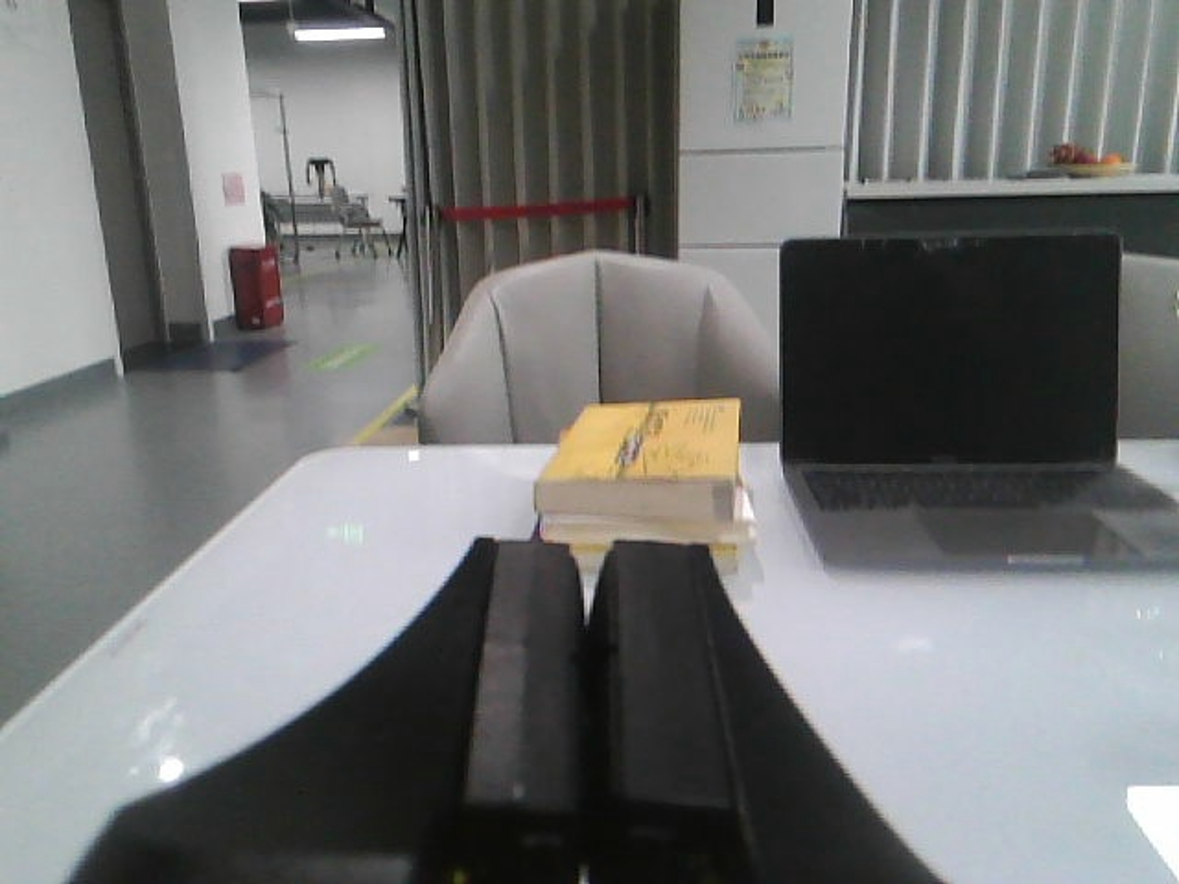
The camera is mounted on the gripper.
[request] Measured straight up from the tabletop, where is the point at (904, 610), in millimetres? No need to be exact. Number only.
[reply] 0
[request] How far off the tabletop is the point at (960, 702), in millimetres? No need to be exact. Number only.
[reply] 0
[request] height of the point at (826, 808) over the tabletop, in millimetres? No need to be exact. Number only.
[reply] 233
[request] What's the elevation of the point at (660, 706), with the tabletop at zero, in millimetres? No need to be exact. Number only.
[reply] 234
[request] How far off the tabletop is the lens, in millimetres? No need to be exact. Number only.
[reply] 283
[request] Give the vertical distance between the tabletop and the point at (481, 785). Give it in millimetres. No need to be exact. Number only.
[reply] 234
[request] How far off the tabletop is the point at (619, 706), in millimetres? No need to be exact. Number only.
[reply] 234
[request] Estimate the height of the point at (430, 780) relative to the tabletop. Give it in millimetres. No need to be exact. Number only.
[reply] 236
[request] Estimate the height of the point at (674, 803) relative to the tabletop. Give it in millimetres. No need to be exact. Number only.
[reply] 234
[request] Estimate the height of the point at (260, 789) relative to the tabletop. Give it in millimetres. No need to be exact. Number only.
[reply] 238
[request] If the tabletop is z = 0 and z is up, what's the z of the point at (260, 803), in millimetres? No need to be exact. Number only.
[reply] 238
